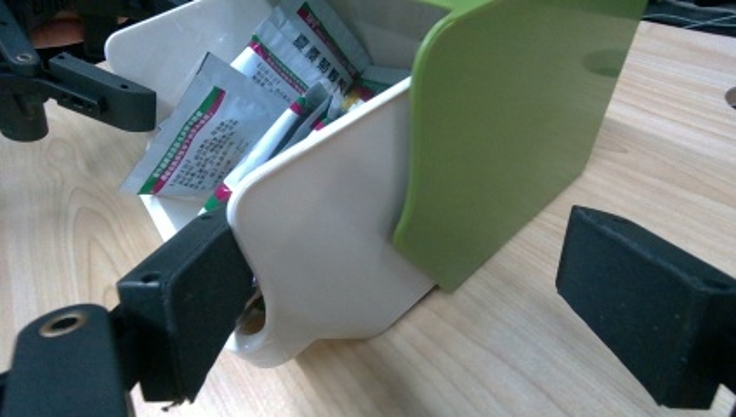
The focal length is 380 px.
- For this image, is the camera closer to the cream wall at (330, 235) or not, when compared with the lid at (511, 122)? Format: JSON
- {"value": true}
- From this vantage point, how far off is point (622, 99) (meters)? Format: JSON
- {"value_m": 0.268}
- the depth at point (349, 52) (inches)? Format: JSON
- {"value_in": 7.4}
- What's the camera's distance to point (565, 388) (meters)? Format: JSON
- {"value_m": 0.146}
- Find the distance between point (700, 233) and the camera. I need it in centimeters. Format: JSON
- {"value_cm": 18.5}
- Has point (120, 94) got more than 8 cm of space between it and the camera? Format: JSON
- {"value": true}
